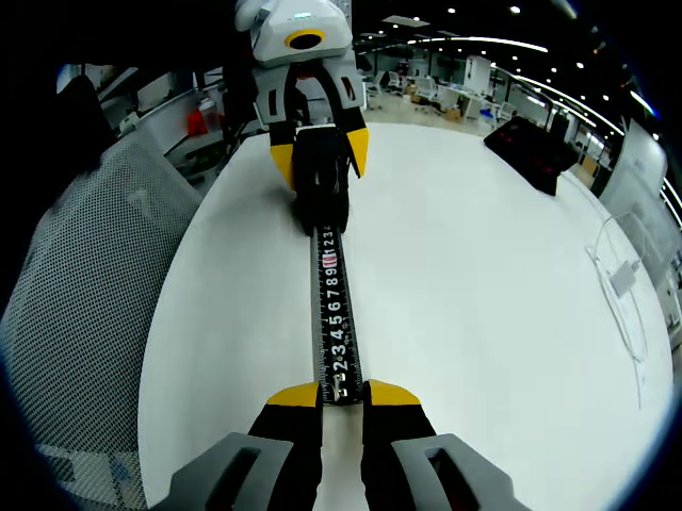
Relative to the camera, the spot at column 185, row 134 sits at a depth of 0.870 m.
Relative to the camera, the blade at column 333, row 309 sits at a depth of 0.147 m.
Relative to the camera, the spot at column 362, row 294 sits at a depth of 0.162 m.
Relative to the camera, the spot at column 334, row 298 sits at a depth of 0.153 m.
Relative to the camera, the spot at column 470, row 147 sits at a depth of 0.355 m.
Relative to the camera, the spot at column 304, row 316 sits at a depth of 0.153 m.
